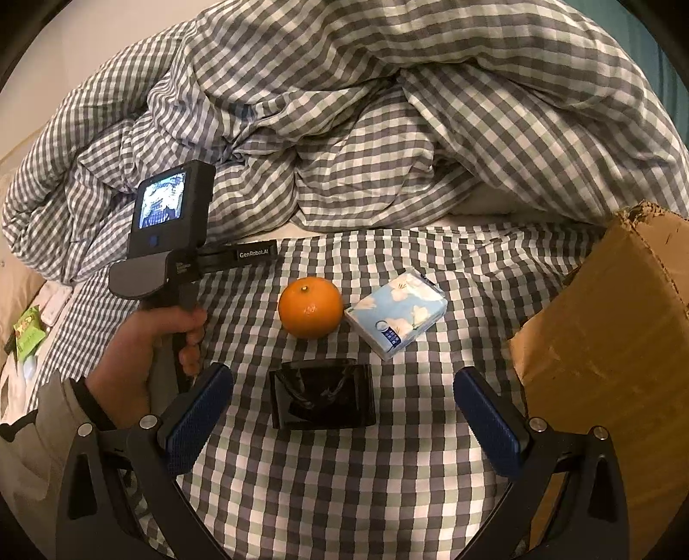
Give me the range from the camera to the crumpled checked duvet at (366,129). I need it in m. Estimated at 0.250 m.
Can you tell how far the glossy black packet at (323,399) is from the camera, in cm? Depth: 16.7 cm.
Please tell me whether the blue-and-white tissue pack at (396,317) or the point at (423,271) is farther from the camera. Probably the point at (423,271).
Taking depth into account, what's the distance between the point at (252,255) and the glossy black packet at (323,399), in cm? I'd say 12.9 cm.
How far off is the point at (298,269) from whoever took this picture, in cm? Estimated at 28.2 cm.
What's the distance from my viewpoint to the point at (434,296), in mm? Estimated at 215 mm.
